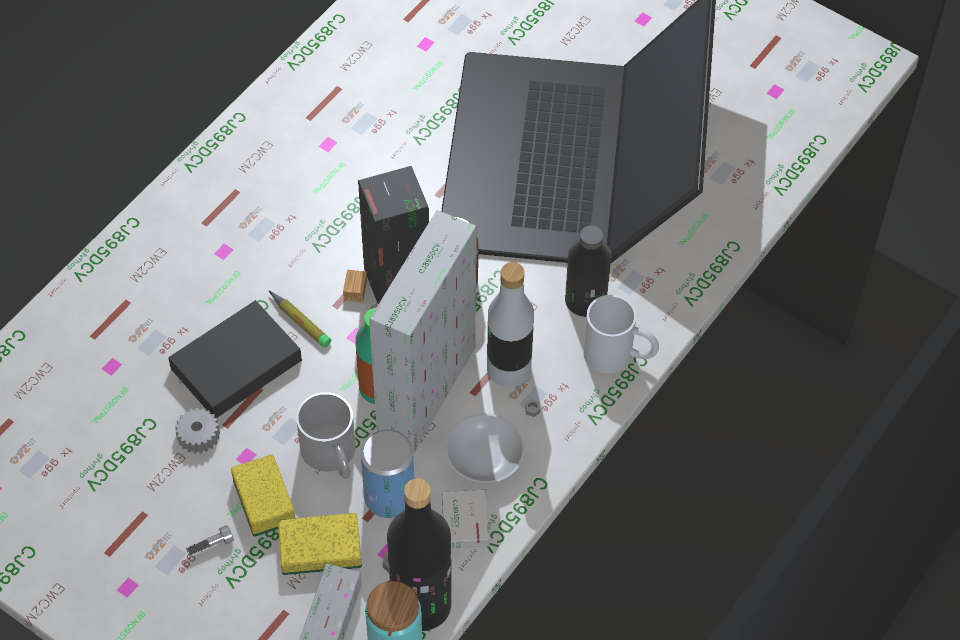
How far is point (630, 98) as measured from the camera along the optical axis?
306.6cm

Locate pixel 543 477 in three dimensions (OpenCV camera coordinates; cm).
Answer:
(8.3, 20.6, 276.7)

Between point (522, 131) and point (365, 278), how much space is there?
34.3 cm

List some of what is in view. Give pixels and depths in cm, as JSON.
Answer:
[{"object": "sponge", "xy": [319, 543], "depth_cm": 268.1}, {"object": "mug", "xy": [613, 335], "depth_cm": 277.7}]

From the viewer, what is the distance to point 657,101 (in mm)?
2983

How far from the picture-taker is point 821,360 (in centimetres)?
381.1

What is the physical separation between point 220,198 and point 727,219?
0.72m

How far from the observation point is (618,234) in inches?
115.46

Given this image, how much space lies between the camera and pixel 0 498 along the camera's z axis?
2.74m

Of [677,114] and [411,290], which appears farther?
[677,114]

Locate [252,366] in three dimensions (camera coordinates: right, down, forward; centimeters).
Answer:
(-30.3, 6.2, 281.9)

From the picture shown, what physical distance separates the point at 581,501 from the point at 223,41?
1.24 metres

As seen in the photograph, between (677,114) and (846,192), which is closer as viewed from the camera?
(677,114)

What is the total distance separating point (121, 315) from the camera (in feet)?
9.51

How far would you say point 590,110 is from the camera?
3084 millimetres

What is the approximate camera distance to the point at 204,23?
423.1 cm

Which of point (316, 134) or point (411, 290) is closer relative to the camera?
point (411, 290)

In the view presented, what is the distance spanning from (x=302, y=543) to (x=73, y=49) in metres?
1.81
